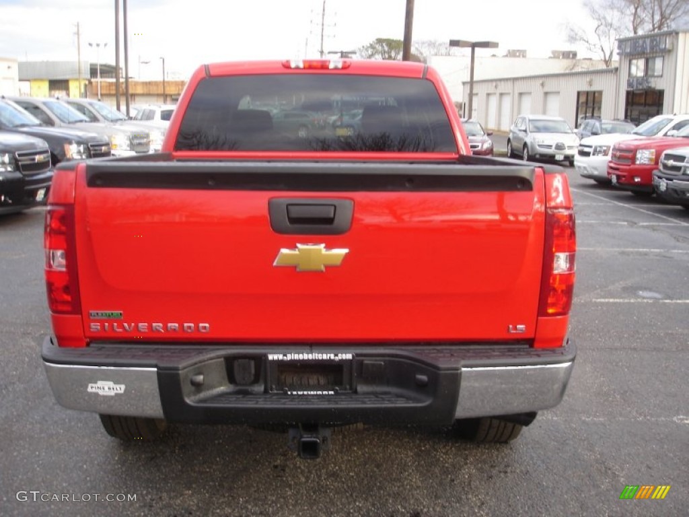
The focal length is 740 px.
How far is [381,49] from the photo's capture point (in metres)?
76.3

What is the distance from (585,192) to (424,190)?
15330 mm

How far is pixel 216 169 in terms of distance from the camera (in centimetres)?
288

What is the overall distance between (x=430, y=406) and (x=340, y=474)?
97cm

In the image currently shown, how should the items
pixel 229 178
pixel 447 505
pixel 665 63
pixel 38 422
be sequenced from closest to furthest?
1. pixel 229 178
2. pixel 447 505
3. pixel 38 422
4. pixel 665 63

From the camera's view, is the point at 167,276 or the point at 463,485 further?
the point at 463,485

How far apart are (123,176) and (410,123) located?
2.21m

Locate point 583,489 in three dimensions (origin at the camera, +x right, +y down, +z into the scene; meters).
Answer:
(1.18, 1.13, 3.64)

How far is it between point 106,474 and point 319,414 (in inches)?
53.9

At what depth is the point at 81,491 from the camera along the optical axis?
3521 mm

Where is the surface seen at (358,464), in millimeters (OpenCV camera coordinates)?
(72, 1073, 3859)

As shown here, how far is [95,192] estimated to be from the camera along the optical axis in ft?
9.58

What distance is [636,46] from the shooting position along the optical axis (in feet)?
115

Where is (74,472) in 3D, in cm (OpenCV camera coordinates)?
(-135, 107, 370)

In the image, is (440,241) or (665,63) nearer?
(440,241)

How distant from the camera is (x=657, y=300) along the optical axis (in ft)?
24.5

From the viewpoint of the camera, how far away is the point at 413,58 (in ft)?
225

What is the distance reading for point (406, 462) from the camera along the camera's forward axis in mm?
3871

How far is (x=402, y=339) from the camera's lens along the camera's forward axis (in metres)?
3.07

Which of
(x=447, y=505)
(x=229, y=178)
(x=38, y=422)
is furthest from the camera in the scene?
(x=38, y=422)

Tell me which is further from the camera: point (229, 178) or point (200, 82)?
point (200, 82)

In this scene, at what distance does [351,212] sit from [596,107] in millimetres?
40532

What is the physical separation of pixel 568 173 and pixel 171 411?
68.4ft
